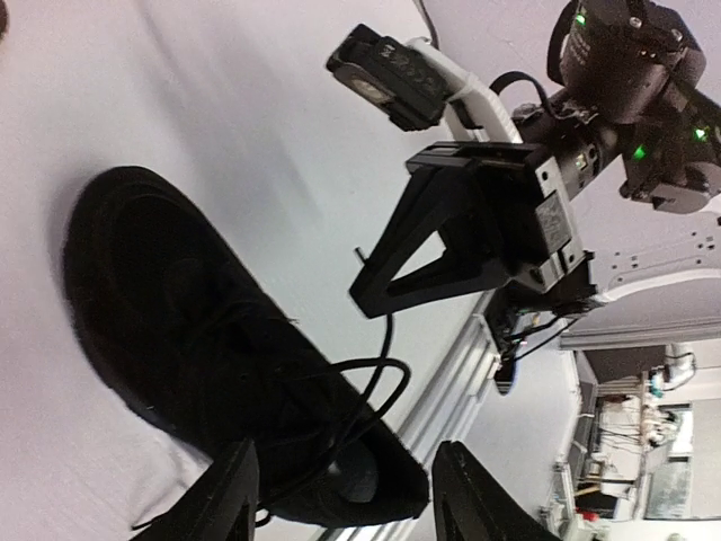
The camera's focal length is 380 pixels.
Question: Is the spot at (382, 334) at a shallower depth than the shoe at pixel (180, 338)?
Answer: no

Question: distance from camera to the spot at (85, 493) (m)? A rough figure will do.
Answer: 0.16

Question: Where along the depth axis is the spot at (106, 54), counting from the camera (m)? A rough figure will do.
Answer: 0.21

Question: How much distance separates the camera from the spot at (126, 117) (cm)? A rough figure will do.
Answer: 22

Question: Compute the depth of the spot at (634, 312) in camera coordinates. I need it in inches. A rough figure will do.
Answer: 25

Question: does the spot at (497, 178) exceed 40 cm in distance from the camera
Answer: no

